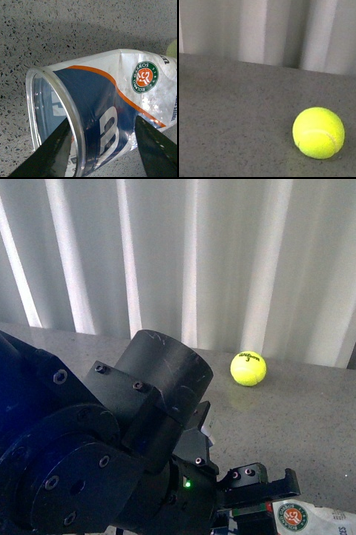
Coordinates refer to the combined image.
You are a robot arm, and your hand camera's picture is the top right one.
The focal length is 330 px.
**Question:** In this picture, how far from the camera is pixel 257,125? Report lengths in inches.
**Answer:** 20.5 in

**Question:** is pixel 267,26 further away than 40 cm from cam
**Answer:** yes

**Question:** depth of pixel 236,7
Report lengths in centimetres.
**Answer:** 63.2 cm

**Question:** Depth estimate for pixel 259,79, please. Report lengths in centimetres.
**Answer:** 62.8 cm

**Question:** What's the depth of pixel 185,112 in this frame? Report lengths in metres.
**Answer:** 0.529 m

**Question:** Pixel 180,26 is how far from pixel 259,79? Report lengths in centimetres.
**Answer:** 18.6 cm

